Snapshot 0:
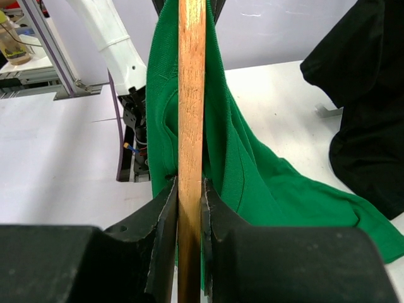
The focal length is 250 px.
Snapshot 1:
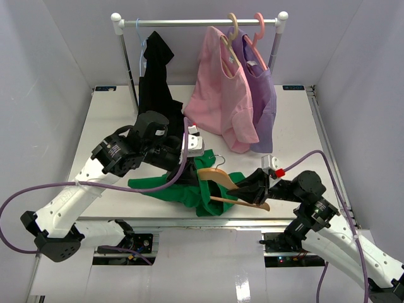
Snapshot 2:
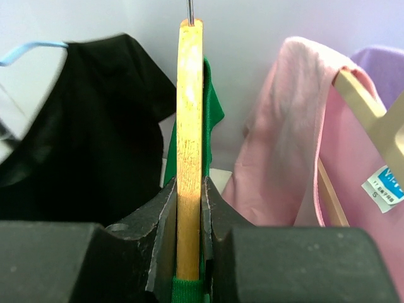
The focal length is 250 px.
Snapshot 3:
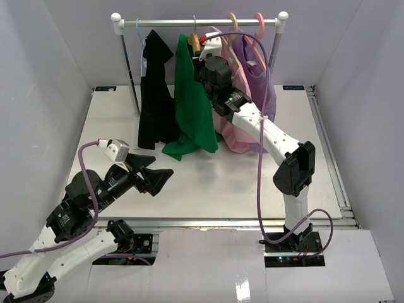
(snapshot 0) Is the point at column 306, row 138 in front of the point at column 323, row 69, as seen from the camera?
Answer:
no
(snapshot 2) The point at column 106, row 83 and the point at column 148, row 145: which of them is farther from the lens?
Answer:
That's the point at column 148, row 145.
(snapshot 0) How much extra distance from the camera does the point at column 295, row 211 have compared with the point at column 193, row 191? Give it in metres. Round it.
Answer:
Around 0.30 m deeper.
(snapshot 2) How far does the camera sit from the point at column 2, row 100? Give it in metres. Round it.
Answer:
Its depth is about 0.59 m.
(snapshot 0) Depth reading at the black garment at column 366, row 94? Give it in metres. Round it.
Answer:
About 0.45 m from the camera.
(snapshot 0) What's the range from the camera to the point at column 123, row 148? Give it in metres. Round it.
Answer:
Somewhere near 0.57 m.
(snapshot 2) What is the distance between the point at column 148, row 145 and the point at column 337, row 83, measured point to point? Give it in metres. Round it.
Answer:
Roughly 0.33 m in a straight line.
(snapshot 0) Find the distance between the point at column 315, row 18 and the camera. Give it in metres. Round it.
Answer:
Estimated at 0.73 m.
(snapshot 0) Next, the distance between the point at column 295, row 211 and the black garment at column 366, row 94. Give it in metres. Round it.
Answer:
I'd say 0.26 m.
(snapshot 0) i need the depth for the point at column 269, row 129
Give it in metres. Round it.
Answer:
0.58 m or so.
